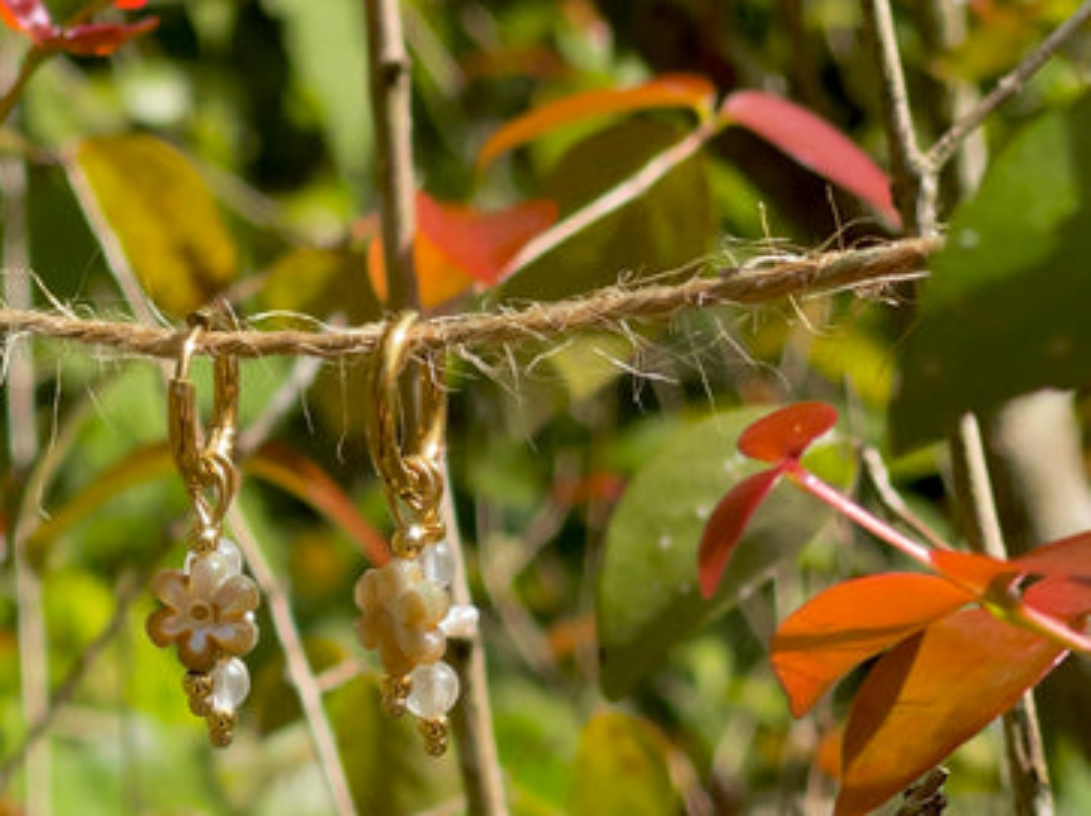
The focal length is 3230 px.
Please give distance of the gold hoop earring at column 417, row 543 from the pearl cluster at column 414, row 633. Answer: Approximately 0.7 centimetres
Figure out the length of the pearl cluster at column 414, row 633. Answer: Approximately 1.4 centimetres
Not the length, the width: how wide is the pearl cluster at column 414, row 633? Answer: Approximately 0.8 centimetres
